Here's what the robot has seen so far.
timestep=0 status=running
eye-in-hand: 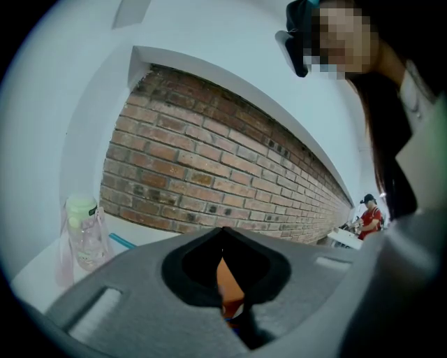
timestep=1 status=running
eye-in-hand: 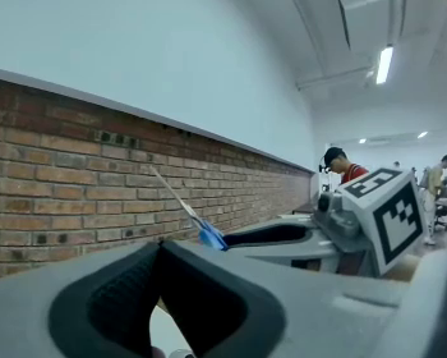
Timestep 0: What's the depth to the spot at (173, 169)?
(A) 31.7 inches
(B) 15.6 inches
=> B
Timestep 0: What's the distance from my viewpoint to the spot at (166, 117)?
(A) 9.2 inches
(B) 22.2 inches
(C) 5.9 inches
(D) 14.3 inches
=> D
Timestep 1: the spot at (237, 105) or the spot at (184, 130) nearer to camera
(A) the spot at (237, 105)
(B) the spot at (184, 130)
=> B
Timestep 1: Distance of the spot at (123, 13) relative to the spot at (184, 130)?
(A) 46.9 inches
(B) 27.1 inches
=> B
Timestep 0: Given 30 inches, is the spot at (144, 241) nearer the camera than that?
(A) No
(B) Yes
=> B
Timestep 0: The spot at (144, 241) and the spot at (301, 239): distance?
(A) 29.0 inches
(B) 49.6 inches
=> B
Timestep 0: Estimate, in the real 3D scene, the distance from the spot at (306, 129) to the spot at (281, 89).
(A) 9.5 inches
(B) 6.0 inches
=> A
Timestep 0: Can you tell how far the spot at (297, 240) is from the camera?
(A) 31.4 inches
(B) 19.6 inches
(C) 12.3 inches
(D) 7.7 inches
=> A
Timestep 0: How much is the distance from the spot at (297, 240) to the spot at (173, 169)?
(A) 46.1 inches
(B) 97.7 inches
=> A
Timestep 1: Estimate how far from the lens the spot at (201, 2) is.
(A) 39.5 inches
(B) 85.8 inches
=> A
